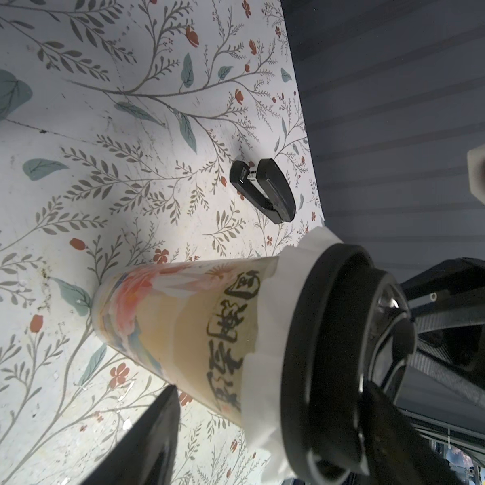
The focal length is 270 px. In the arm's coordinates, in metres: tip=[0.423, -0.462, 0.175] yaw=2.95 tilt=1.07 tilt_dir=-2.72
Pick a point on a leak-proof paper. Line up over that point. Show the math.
Leak-proof paper: pixel (259, 399)
Going straight down, the gripper lands at: (229, 384)
Gap right in the image ≈ -0.010 m (as if seen from straight overhead; perspective puts the point's pixel right of the landing spot)
Gap up in the image ≈ 0.004 m
Image right, in the arm's axes = (cos(yaw), sin(yaw)) = (cos(2.95), sin(2.95)) = (-0.982, 0.190)
Image up, in the arm's axes = (-sin(yaw), cos(yaw)) = (-0.190, -0.982)
Move = gap right × image right + gap up × image up = -0.010 × (-0.982, 0.190) + 0.004 × (-0.190, -0.982) = (0.009, -0.006) m
New position = tip + move = (0.423, -0.462) + (0.009, -0.006) = (0.432, -0.468) m
Length of the move = √(0.009² + (-0.006)²) = 0.011 m
Lined up before moving (within 0.02 m)? 0.011 < 0.02, so yes
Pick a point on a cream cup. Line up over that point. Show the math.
Cream cup: pixel (173, 319)
Going straight down, the gripper lands at: (229, 384)
Gap right in the image ≈ -0.001 m
Gap up in the image ≈ 0.020 m
Image right, in the arm's axes = (cos(yaw), sin(yaw)) = (cos(2.95), sin(2.95)) = (-0.982, 0.190)
Image up, in the arm's axes = (-sin(yaw), cos(yaw)) = (-0.190, -0.982)
Move = gap right × image right + gap up × image up = -0.001 × (-0.982, 0.190) + 0.020 × (-0.190, -0.982) = (-0.003, -0.020) m
New position = tip + move = (0.423, -0.462) + (-0.003, -0.020) = (0.420, -0.482) m
Length of the move = √((-0.003)² + (-0.020)²) = 0.02022 m
Lined up before moving (within 0.02 m)? 0.02022 ≥ 0.02, so no
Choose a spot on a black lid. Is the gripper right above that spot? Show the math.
Black lid: pixel (324, 356)
Going straight down, the gripper lands at: (229, 384)
Gap right in the image ≈ -0.002 m
Gap up in the image ≈ 0.018 m
Image right, in the arm's axes = (cos(yaw), sin(yaw)) = (cos(2.95), sin(2.95)) = (-0.982, 0.190)
Image up, in the arm's axes = (-sin(yaw), cos(yaw)) = (-0.190, -0.982)
Move = gap right × image right + gap up × image up = -0.002 × (-0.982, 0.190) + 0.018 × (-0.190, -0.982) = (-0.001, -0.018) m
New position = tip + move = (0.423, -0.462) + (-0.001, -0.018) = (0.422, -0.480) m
Length of the move = √((-0.001)² + (-0.018)²) = 0.018 m
Lined up (within 0.02 m)? 0.018 < 0.02, so yes
